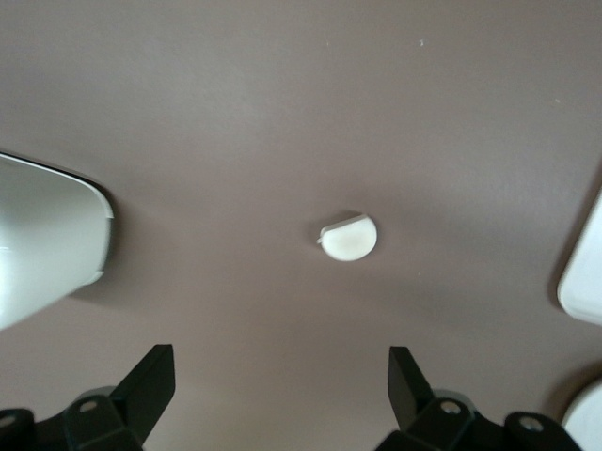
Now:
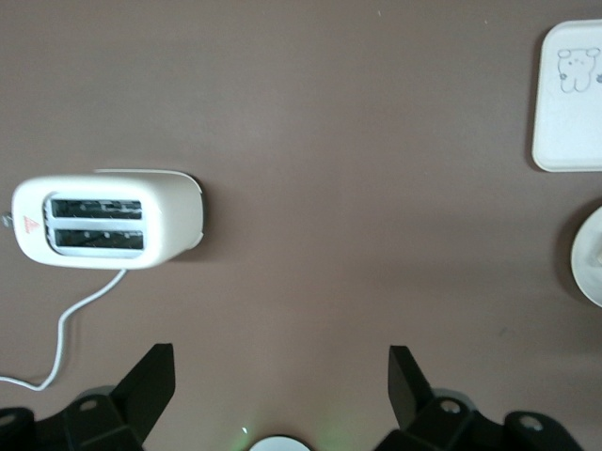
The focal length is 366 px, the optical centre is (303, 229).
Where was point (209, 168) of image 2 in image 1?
[131, 185]
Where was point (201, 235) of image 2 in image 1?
[99, 273]
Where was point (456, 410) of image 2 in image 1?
on the gripper
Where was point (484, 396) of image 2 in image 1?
out of view
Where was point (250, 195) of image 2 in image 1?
[180, 237]
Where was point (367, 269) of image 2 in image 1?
[310, 368]
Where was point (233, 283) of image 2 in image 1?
[132, 340]
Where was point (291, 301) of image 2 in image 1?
[203, 380]
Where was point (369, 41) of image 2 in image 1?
[397, 78]
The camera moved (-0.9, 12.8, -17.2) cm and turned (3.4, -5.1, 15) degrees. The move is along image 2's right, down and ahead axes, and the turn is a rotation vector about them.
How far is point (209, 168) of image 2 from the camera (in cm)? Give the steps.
Match in image 1: (131, 185)
Lens distortion: small
Without the rotation = (131, 185) rotated by (-3.4, 5.1, -15) degrees = (167, 248)
Disparity in y = 248 - 168 = 80 px
Pixels from centre = 248 - 229 = 19 px
Depth = (focal length * move down - pixels from centre * move ahead) / disparity = (366 * 12.8 - 19 * (-17.2)) / 80 = (4684.8 - (-326.8)) / 80 = 5011.6 / 80 = 62.6 cm
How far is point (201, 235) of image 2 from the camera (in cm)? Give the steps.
Match in image 1: (99, 273)
Lens distortion: small
Without the rotation = (99, 273) rotated by (-3.4, 5.1, -15) degrees = (157, 339)
Disparity in y = 339 - 235 = 104 px
Pixels from centre = 339 - 229 = 110 px
Depth = (focal length * move down - pixels from centre * move ahead) / disparity = (366 * 12.8 - 110 * (-17.2)) / 104 = (4684.8 - (-1892)) / 104 = 6576.8 / 104 = 63.2 cm
